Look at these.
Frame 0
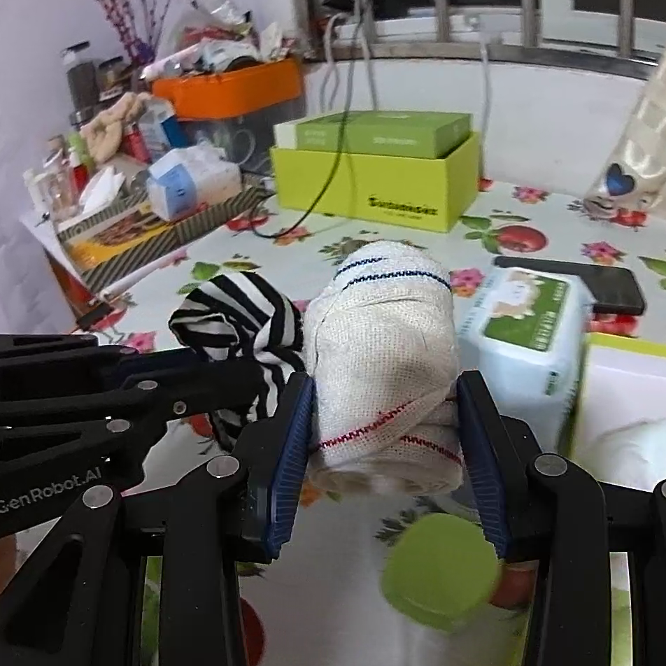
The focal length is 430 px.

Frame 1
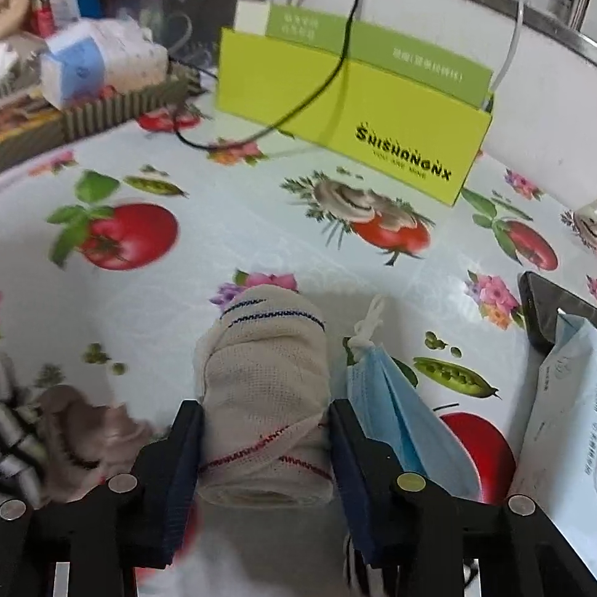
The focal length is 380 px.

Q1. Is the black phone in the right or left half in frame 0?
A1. Right

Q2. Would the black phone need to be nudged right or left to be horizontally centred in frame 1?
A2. Left

